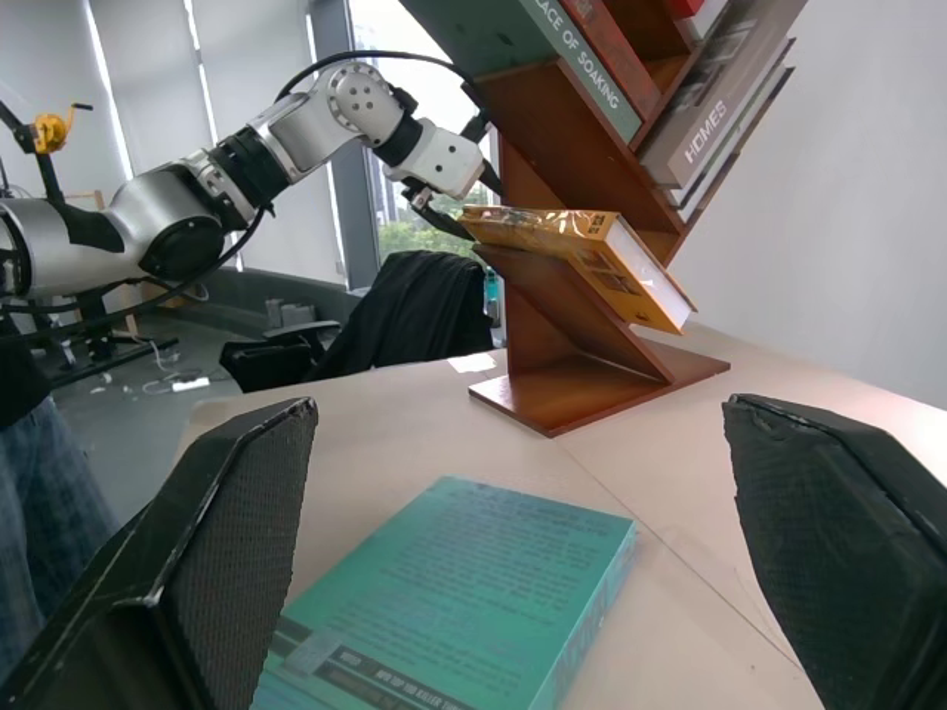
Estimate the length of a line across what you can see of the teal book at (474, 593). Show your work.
Physical span ≈ 19.8 cm
Opposite edges: (304, 593), (617, 593)
Apparent span = 617 - 304 = 313 px
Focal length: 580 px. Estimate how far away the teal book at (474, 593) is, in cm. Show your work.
Distance = focal length × physical span / apparent span = 580 × 19.8 / 313 = 36.7 cm
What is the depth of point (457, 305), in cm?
116.7
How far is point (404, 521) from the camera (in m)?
0.429
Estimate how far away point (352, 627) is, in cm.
33.7
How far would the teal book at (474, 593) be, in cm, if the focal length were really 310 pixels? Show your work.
Distance = focal length × physical span / apparent span = 310 × 19.8 / 313 = 19.6 cm
